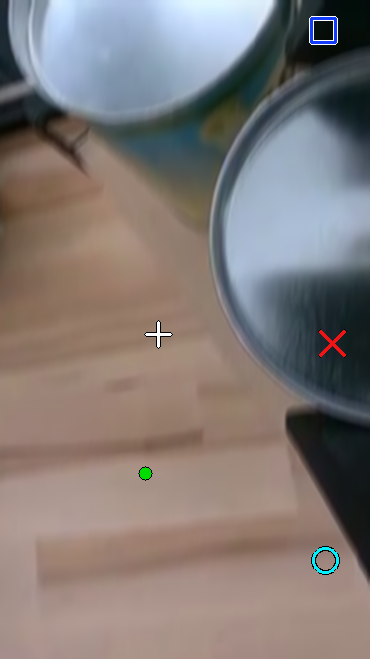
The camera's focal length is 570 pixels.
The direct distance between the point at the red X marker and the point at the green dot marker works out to 11 inches.
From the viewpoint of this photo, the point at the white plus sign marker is 15 inches away.
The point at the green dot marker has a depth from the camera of 14 inches.
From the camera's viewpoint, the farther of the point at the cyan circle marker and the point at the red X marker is the point at the cyan circle marker.
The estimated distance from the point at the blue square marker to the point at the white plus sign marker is 12 inches.
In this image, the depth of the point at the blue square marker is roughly 3 inches.
